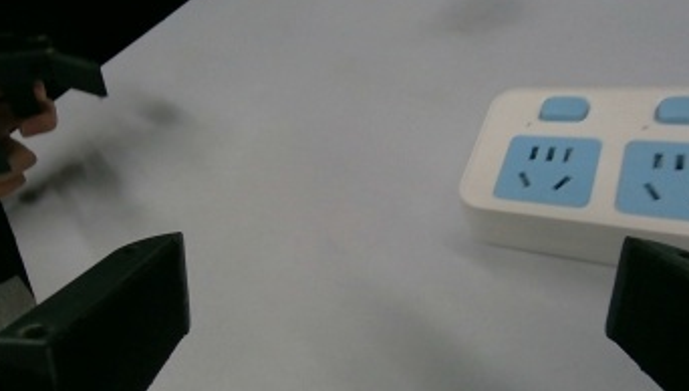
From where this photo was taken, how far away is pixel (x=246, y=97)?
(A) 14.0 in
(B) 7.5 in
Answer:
(A) 14.0 in
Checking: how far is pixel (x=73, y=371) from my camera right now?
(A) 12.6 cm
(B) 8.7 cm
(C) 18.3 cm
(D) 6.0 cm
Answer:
(D) 6.0 cm
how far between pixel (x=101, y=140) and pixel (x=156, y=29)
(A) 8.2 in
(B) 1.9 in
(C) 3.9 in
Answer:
(A) 8.2 in
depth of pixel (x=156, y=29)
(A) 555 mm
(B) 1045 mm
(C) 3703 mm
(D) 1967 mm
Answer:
(A) 555 mm
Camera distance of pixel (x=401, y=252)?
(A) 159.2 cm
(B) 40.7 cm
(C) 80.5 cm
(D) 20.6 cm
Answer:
(D) 20.6 cm
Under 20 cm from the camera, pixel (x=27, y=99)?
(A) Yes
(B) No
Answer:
(B) No
